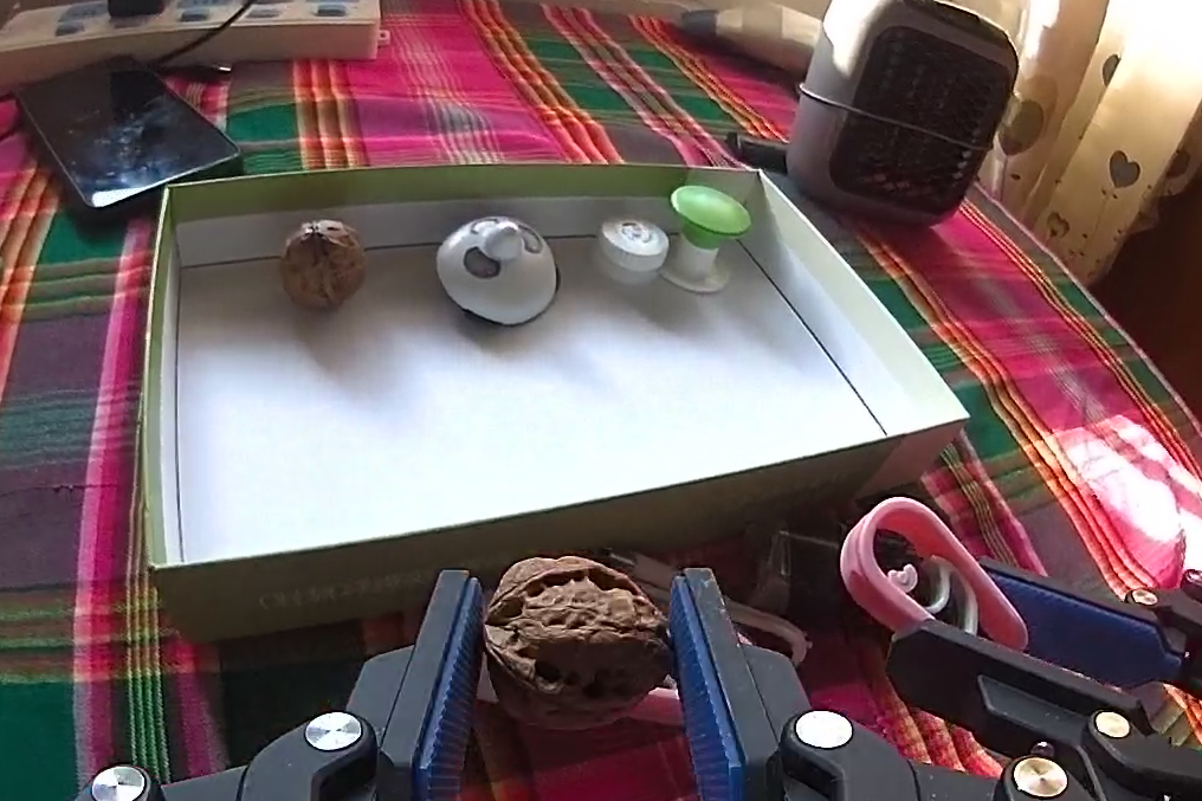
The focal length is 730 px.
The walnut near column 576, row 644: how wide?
That'd be about 2.8 cm.

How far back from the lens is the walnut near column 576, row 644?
It's 10.2 cm away.

